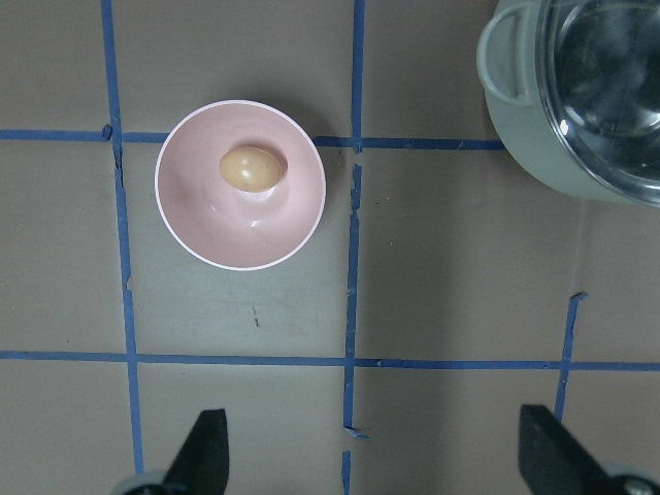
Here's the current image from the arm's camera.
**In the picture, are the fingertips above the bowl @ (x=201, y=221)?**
No.

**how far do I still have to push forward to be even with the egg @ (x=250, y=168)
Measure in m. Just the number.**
0.300

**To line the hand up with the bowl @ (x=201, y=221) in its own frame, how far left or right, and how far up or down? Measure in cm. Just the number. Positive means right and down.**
(-14.1, -5.2)

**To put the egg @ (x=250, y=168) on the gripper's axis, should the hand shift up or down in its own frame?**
up

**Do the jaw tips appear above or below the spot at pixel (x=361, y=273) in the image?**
Below.

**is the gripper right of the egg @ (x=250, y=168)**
Yes.

